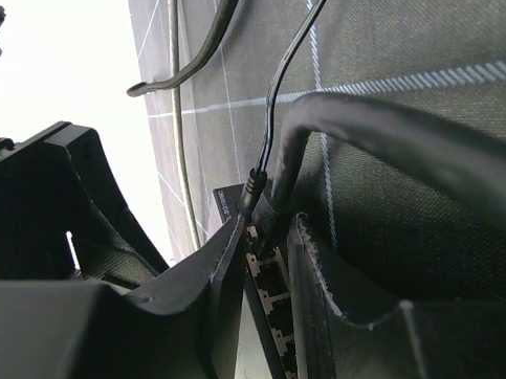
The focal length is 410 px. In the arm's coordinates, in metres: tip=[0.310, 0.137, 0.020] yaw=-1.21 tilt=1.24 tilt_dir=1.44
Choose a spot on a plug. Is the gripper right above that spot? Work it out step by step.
Plug: at (254, 196)
Spot straight below the gripper: (266, 229)
Error right in the picture: about 0.000 m
Error up in the picture: about 0.015 m
Picture right, in the arm's axes = (cos(yaw), sin(yaw)) = (cos(-1.21), sin(-1.21)) = (0.353, -0.936)
Picture up, in the arm's axes = (-sin(yaw), cos(yaw)) = (0.936, 0.353)
Move = error right * picture right + error up * picture up = 0.000 * (0.353, -0.936) + 0.015 * (0.936, 0.353) = (0.014, 0.005) m
Target = tip + move = (0.310, 0.137) + (0.014, 0.005) = (0.324, 0.142) m
Distance to move = sqrt(0.014^2 + 0.005^2) = 0.015 m
Lined up (within 0.02 m)? 0.015 < 0.02, so yes
